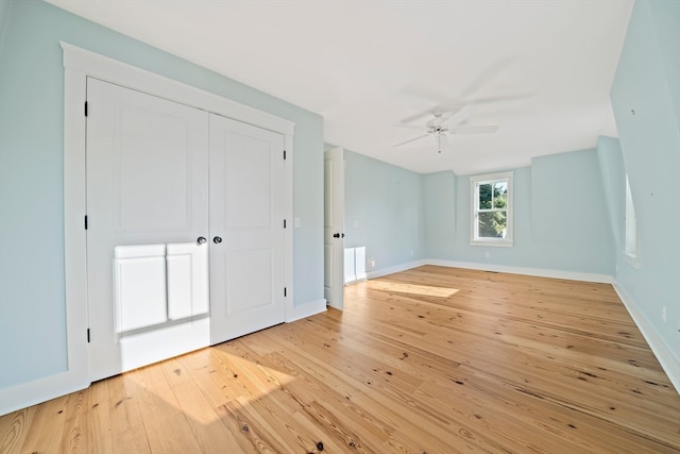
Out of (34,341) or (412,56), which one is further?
(412,56)

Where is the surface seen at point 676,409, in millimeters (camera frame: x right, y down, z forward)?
(1953, 1061, 1500)

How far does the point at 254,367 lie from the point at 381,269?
3894 mm

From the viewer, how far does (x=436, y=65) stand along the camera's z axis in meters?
2.24

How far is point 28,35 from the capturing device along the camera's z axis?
62.2 inches

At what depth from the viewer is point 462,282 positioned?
4.89 metres

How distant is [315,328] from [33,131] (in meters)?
2.57

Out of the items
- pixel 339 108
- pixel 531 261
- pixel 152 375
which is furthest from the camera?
pixel 531 261

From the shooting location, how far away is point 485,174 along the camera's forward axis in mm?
6203

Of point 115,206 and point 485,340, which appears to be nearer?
point 115,206

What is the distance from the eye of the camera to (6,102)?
4.94ft

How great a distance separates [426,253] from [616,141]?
4.18 m

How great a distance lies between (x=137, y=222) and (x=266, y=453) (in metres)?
1.77

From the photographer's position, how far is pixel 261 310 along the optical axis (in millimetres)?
2664

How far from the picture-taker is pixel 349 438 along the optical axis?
4.31 ft

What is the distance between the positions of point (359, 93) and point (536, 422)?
2918 mm

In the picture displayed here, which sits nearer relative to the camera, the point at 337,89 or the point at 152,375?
the point at 152,375

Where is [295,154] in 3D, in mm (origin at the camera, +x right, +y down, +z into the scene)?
(-504, -826, 2953)

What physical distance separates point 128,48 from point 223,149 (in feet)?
3.00

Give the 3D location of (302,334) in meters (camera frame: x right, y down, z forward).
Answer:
(-0.37, 1.07, 2.57)

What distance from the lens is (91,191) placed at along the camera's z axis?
5.81 feet

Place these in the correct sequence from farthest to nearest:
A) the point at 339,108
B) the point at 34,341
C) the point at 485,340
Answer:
the point at 339,108 > the point at 485,340 > the point at 34,341

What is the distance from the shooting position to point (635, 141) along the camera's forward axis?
2.00 metres
